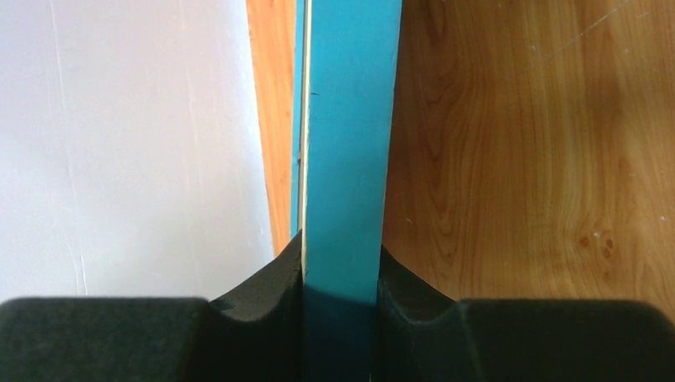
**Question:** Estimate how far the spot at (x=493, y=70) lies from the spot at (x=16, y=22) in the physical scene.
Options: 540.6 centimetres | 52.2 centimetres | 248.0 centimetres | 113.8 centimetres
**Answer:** 52.2 centimetres

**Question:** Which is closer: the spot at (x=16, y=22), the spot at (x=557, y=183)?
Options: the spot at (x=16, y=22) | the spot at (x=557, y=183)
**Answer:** the spot at (x=557, y=183)

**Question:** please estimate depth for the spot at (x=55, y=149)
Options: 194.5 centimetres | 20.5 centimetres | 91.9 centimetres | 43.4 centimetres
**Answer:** 43.4 centimetres

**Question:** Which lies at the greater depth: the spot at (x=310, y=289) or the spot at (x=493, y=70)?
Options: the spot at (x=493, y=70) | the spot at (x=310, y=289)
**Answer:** the spot at (x=493, y=70)

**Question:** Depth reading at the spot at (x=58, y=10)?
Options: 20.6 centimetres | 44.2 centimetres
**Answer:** 44.2 centimetres

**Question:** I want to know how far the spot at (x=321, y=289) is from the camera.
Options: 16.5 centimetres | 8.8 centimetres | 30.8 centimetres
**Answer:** 8.8 centimetres

